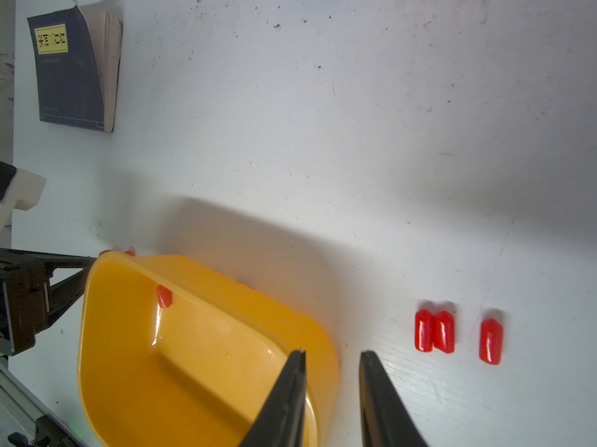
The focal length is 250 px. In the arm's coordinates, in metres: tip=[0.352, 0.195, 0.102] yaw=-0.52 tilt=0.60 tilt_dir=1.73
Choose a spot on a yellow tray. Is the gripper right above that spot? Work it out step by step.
Yellow tray: pixel (180, 368)
Spot straight below the gripper: (380, 295)
Offset right in the picture ≈ -0.214 m
Offset up in the picture ≈ -0.098 m
Picture right, in the arm's axes = (cos(yaw), sin(yaw)) = (cos(-0.52), sin(-0.52)) = (0.868, -0.497)
Picture up, in the arm's axes = (-sin(yaw), cos(yaw)) = (0.497, 0.868)
Move = offset right × picture right + offset up × picture up = -0.214 × (0.868, -0.497) + (-0.098) × (0.497, 0.868) = (-0.234, 0.021) m
New position = tip + move = (0.352, 0.195) + (-0.234, 0.021) = (0.118, 0.216) m
Length of the move = √((-0.234)² + 0.021²) = 0.235 m
Lined up (within 0.02 m)? 0.235 ≥ 0.02, so no
